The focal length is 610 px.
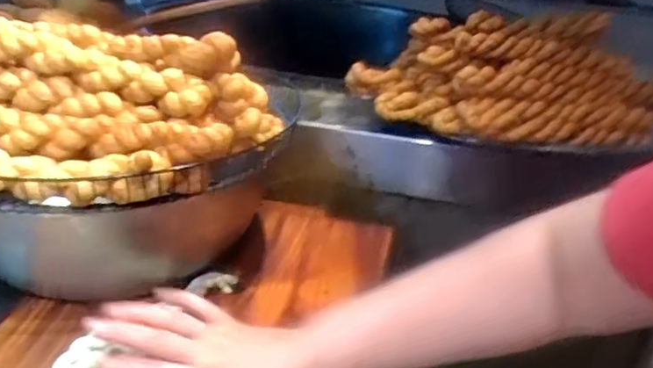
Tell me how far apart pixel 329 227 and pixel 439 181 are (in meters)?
0.163

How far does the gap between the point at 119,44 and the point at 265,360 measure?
299 mm

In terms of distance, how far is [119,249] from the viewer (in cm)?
53.5

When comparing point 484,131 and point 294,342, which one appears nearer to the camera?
point 294,342

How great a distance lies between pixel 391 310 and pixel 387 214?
383 millimetres

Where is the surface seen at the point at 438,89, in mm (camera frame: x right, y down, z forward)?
(143, -121, 793)

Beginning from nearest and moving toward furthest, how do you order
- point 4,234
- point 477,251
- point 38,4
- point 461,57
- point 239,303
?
point 477,251 < point 4,234 < point 239,303 < point 461,57 < point 38,4

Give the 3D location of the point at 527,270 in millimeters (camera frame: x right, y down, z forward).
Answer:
(137, 59, 419)

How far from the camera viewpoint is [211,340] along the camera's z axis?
46.5 cm

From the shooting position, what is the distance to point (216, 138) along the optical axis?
0.463 meters

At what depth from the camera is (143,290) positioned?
22.90 inches

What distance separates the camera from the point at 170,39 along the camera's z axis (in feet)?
1.651

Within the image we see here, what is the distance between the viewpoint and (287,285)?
63.5 centimetres

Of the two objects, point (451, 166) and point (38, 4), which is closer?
point (451, 166)

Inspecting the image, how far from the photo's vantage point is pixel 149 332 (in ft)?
1.480

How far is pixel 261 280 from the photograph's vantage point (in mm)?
641

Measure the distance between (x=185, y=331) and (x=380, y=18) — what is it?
1215mm

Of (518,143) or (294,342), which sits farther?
(518,143)

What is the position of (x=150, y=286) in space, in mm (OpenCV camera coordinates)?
(-171, 100, 583)

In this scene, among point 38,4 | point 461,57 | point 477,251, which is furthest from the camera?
point 38,4

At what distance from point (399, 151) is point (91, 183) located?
44.8 centimetres

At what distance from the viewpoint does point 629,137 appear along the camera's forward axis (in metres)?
0.782

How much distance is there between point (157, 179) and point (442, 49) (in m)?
0.465
